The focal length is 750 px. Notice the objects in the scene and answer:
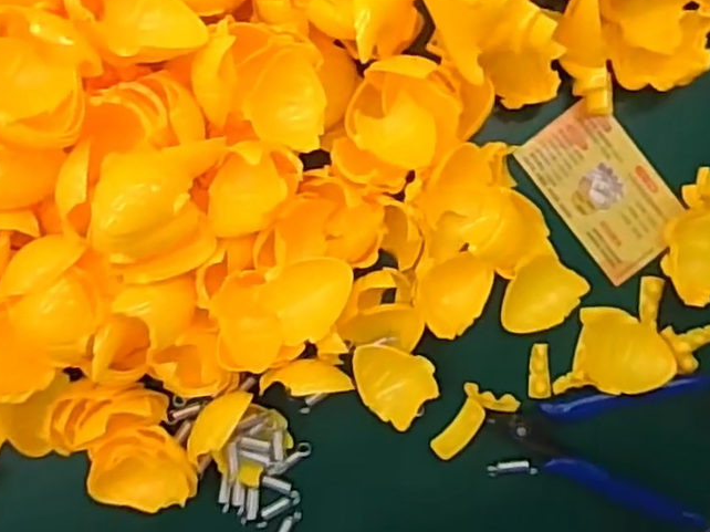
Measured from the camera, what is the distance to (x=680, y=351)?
1.251 feet

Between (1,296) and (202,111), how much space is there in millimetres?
123

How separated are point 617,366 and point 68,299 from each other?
0.881ft

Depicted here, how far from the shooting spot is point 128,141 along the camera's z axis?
0.331m

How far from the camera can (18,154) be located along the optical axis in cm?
31.5

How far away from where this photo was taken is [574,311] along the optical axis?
389 mm

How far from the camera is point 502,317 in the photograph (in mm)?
383

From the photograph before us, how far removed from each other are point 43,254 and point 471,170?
0.204 metres

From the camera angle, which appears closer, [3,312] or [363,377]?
[3,312]

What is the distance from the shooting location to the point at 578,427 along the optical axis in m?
0.393

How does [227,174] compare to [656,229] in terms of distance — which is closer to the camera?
[227,174]

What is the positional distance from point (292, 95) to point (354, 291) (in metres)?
0.096

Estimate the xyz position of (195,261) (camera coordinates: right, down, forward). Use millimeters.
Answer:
(-74, -2, 352)

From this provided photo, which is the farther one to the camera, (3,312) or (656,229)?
(656,229)

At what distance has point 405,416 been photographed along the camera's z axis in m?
0.385

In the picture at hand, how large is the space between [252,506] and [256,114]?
0.206 metres

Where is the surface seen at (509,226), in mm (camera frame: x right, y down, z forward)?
(76, -20, 365)

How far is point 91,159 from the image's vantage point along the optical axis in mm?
325

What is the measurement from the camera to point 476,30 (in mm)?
328

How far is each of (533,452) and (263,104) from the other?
0.225 meters

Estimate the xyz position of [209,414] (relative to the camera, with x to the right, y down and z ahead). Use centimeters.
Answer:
(-7.2, 7.3, 37.8)
